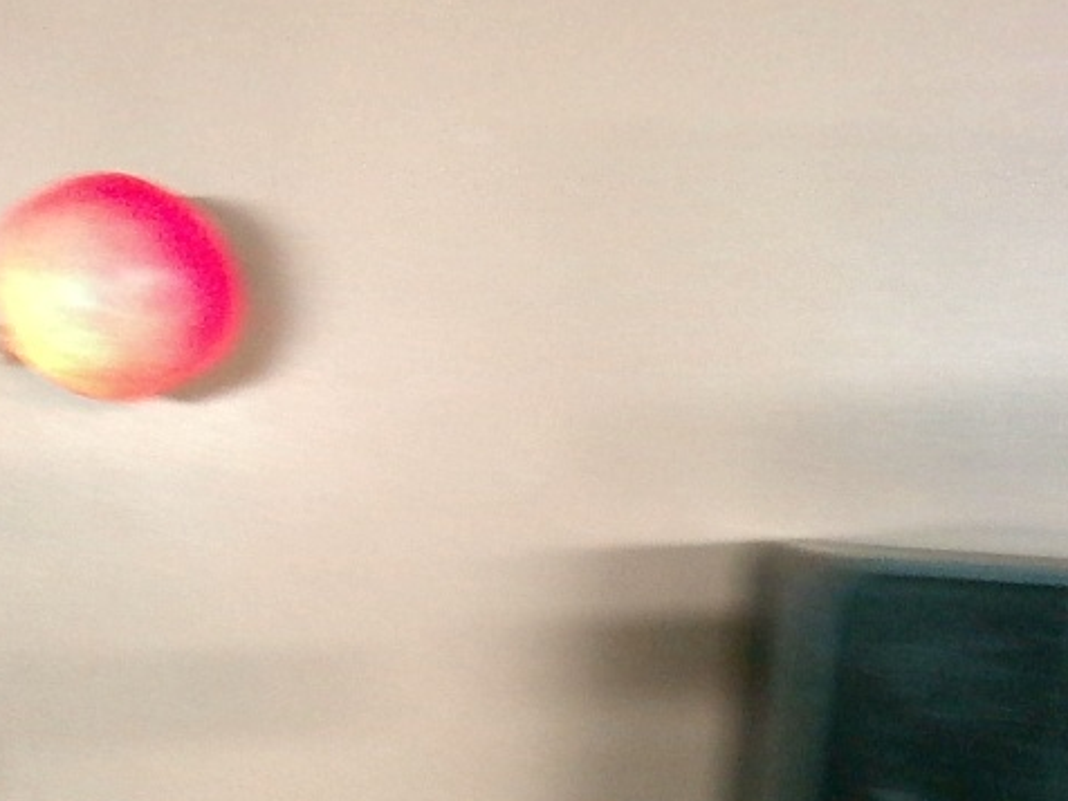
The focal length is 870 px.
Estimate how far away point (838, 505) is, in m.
0.320
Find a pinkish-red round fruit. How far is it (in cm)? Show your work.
Pixel: (111, 279)
Endpoints: (113, 173), (113, 398)
Apparent size = 398 − 173 = 225 px
True size ≈ 7.2 cm
Depth = focal length × true size / apparent size = 870 × 7.2 / 225 = 27.8 cm
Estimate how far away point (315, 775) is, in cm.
35.6
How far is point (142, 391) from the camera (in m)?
0.301
